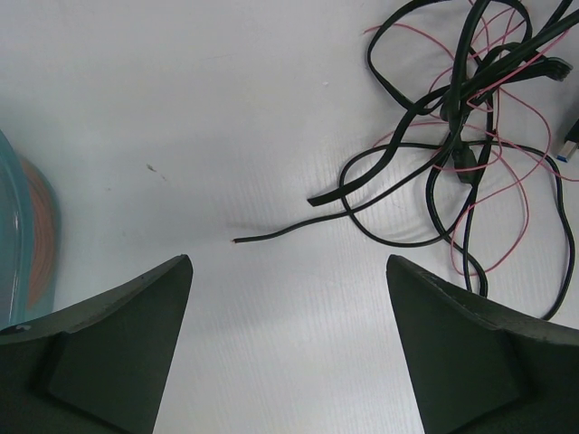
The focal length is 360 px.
Question: In terms of depth, which comes first from the camera: the spot at (141,406) or the spot at (268,54)? Answer in JSON.
Answer: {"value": "spot at (141,406)"}

Question: How far is the spot at (526,355) from where the picture was taken (m)? Answer in JSON.
Answer: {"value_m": 0.061}

Question: Camera distance of the spot at (390,269) (m)? Answer in JSON.
Answer: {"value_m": 0.151}

Question: What's the depth to the spot at (75,55) (m)? Answer in JSON.
Answer: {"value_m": 0.236}

Question: distance the spot at (390,269) and the spot at (420,53)
(in m) Answer in JSON.
Answer: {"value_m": 0.174}

Question: Depth estimate for the spot at (420,53), please. (in m) Answer in JSON.
Answer: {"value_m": 0.246}

Question: How far from the camera would you say the spot at (360,376) is (m)? Answer in JSON.
Answer: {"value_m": 0.270}

Question: Could you work out the distance between the spot at (268,54) and the spot at (141,406) (m)? Answer in JSON.
Answer: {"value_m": 0.220}

